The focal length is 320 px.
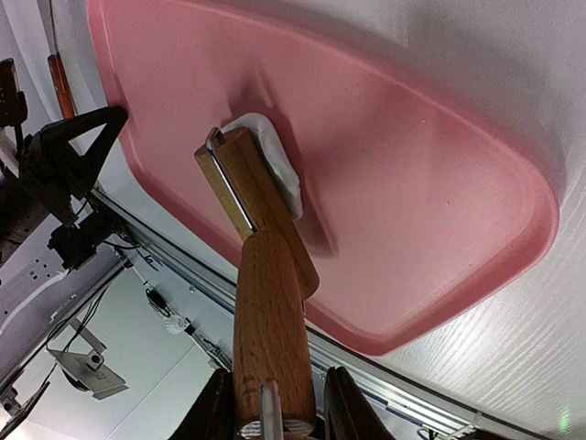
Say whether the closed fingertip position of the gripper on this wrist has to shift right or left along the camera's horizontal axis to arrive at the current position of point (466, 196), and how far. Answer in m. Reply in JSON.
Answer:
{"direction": "right", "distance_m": 0.070}

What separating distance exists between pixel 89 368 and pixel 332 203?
0.96m

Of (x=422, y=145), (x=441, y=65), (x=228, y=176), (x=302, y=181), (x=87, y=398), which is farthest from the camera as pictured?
(x=87, y=398)

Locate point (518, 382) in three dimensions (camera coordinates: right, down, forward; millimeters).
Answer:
(162, 113, 159)

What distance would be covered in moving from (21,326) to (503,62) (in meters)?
1.03

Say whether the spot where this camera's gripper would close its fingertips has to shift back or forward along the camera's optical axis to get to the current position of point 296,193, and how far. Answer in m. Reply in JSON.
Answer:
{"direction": "forward", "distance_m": 0.062}

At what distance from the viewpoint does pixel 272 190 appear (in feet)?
0.48

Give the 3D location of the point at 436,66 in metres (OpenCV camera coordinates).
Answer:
(0.050, -0.051, 0.088)

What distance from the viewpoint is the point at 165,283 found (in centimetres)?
66.4

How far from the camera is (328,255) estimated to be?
0.659 feet

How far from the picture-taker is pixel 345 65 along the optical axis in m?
0.11

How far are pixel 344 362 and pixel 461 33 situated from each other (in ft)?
0.97

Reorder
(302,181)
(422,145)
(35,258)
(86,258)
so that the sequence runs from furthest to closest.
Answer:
1. (86,258)
2. (35,258)
3. (302,181)
4. (422,145)

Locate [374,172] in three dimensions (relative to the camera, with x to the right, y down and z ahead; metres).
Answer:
(0.039, -0.021, 0.135)

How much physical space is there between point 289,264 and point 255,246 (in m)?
0.02

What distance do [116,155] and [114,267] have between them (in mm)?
613

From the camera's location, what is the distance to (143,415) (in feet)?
5.25

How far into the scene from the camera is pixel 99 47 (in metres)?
0.20

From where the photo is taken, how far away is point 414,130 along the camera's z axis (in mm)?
109

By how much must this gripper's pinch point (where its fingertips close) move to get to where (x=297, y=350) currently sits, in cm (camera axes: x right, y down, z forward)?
(0.1, -1.1, -0.1)

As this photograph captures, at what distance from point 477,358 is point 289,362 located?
0.16 metres

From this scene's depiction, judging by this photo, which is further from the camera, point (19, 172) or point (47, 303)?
point (47, 303)

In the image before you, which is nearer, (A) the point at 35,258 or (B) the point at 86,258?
(A) the point at 35,258

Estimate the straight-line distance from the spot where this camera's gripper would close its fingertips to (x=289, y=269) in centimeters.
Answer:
4.4

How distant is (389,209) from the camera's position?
0.14 m

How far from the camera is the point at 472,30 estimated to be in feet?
0.24

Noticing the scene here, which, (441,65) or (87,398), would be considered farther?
(87,398)
